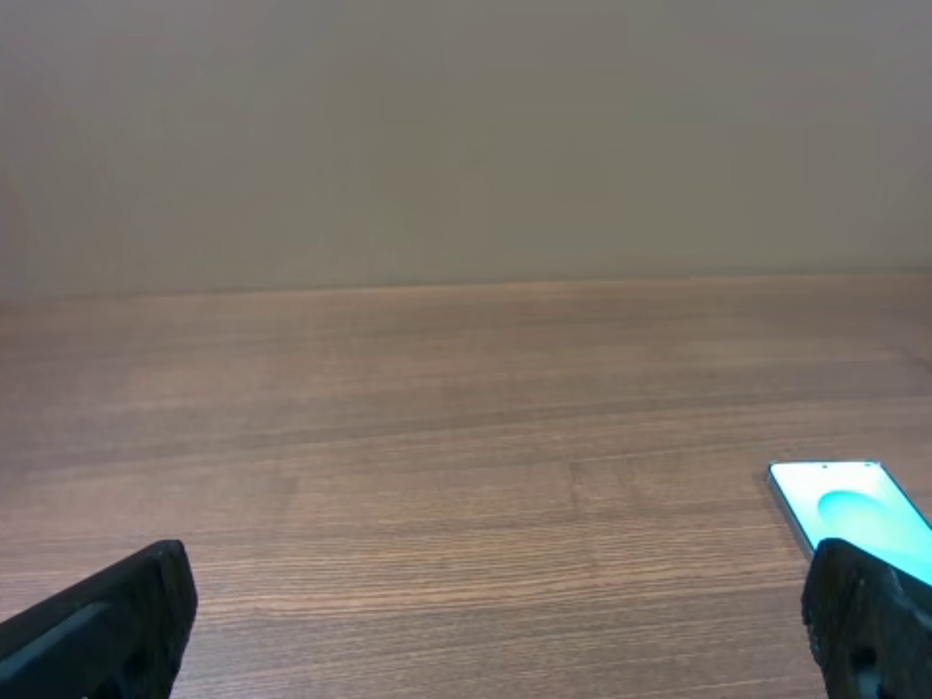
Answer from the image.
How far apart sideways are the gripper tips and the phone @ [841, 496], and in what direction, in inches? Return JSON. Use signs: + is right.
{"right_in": 8}

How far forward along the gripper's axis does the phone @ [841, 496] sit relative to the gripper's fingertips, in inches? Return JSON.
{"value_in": 8}

